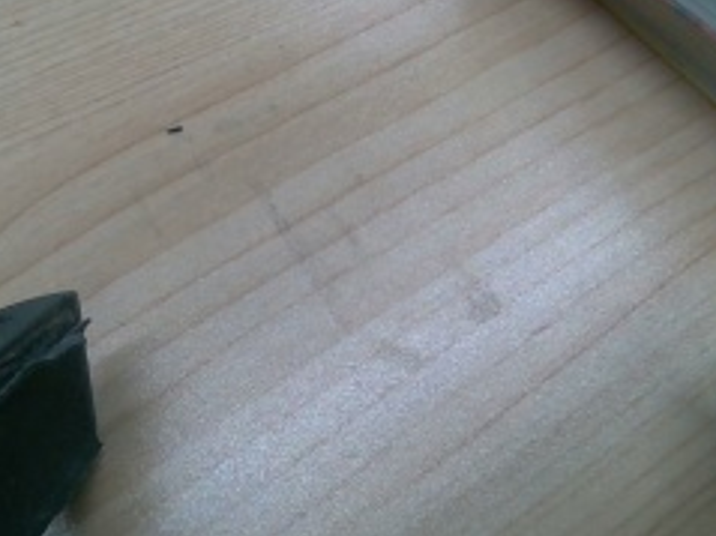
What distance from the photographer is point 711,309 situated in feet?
0.354

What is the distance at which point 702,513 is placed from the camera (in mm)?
94

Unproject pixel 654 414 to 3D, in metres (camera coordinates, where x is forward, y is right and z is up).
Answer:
(0.100, 0.045, -0.022)

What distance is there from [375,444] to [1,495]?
51 millimetres

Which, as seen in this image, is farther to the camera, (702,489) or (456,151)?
(456,151)

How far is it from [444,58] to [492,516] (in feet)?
0.283

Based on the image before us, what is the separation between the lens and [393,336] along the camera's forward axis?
0.343ft

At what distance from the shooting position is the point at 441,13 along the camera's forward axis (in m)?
0.136

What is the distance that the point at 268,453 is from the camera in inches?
3.79

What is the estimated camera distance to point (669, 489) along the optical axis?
0.312 feet

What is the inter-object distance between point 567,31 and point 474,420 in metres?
0.084

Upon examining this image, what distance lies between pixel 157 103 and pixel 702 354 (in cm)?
10.6

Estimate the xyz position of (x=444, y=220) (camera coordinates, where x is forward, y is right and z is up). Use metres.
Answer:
(0.114, 0.015, 0.008)

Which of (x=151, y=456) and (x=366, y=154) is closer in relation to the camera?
(x=151, y=456)

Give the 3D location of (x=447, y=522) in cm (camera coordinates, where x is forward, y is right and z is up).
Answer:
(9.2, 1.3, -3.6)

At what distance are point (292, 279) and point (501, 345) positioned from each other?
36mm

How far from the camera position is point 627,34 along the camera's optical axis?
13.4 centimetres

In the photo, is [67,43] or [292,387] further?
[67,43]

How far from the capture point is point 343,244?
112 millimetres

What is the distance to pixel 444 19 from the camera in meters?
0.135

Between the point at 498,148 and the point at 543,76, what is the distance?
20mm
